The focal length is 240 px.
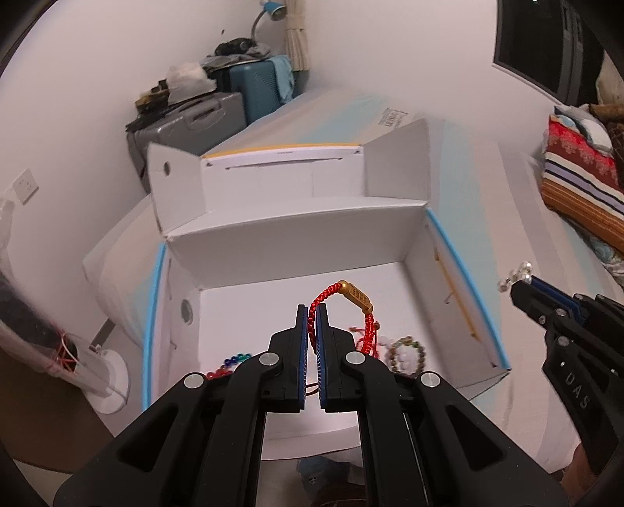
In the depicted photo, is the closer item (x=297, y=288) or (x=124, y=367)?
(x=297, y=288)

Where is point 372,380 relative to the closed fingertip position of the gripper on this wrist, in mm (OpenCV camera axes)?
(19, 3, -66)

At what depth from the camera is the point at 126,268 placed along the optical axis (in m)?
0.36

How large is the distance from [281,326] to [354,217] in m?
0.17

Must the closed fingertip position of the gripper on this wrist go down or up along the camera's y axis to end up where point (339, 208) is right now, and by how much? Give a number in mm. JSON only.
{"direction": "up", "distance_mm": 91}

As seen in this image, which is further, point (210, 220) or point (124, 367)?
point (124, 367)

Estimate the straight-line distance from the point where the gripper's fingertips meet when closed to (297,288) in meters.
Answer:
0.22

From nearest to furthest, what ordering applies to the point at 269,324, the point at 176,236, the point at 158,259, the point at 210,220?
1. the point at 158,259
2. the point at 176,236
3. the point at 210,220
4. the point at 269,324

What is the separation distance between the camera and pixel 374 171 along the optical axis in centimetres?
44.5

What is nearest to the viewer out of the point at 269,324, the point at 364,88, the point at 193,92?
the point at 269,324

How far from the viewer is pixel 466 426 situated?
0.138 feet

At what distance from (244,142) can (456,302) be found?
73.2 cm

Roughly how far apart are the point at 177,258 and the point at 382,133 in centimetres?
82.0

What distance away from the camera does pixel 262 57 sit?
819mm

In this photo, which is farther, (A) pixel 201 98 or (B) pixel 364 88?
(B) pixel 364 88

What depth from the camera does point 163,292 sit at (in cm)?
22.1

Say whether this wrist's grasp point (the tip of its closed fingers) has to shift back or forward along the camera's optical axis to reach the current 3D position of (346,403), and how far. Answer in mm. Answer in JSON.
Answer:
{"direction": "back", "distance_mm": 68}

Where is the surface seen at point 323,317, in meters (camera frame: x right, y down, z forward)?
(0.006, 0.028, 0.108)

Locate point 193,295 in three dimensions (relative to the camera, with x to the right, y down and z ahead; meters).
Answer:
(-0.168, 0.057, 0.314)

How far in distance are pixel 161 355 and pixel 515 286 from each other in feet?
1.00

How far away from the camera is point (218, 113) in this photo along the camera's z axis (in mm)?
740

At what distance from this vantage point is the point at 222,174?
0.45 meters

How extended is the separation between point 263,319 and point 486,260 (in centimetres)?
43.2

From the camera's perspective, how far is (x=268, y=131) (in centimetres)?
75.1

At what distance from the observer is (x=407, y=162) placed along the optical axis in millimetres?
320

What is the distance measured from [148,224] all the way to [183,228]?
0.819 ft

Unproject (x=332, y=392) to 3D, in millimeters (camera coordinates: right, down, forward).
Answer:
(7, 41, 64)
